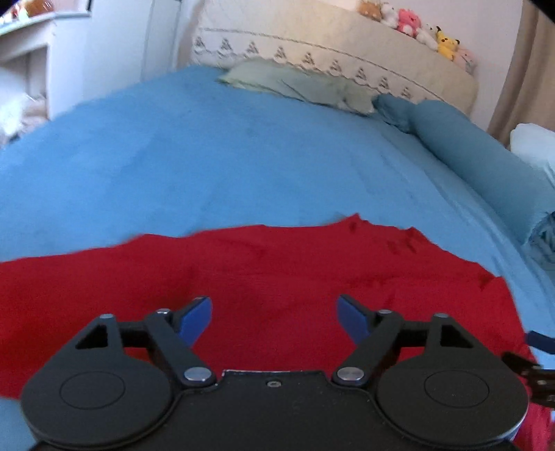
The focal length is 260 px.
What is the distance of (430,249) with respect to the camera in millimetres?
309

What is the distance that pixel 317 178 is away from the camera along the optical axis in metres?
0.398

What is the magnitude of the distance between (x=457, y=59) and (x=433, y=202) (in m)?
1.474

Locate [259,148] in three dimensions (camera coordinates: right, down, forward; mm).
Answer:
(-24, -162, 440)

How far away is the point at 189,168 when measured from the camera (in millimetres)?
338

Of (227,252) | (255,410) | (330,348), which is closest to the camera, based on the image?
(255,410)

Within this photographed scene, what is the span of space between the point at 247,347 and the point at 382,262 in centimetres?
17.8

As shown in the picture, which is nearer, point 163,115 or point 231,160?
point 231,160

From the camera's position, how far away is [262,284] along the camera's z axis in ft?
0.678

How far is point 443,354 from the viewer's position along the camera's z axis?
60 mm

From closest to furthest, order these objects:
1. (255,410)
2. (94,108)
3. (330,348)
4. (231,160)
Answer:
(255,410), (330,348), (231,160), (94,108)

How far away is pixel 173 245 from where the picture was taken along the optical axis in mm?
218

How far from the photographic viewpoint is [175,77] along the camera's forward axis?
0.826 meters

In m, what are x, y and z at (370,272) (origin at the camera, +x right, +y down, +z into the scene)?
(0.100, 0.034, 0.250)

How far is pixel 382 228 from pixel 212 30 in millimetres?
1538

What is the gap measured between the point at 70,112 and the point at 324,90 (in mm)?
939

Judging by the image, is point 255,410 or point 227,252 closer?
point 255,410

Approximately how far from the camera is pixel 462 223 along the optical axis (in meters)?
0.419

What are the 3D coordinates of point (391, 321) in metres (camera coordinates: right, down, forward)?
(0.046, 0.032, 0.091)

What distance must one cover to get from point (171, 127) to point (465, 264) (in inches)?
22.13

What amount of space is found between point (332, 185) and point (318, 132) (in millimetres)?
284

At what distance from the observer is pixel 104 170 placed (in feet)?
0.957

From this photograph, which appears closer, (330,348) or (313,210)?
(330,348)
